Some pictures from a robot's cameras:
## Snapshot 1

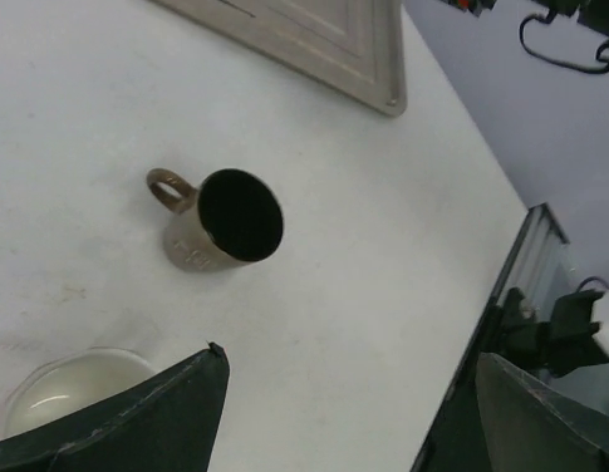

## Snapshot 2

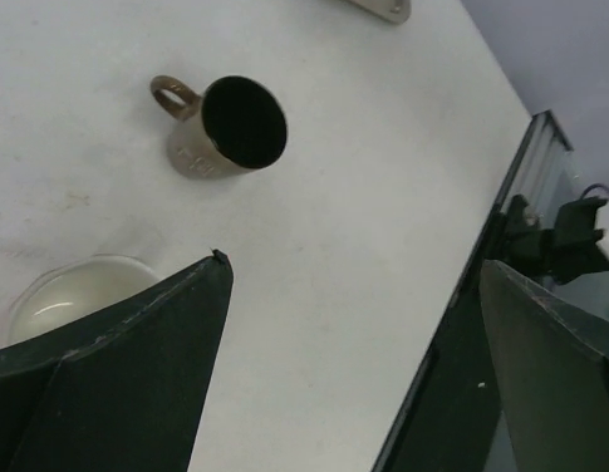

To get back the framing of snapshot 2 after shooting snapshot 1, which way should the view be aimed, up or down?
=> down
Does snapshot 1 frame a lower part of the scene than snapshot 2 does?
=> no
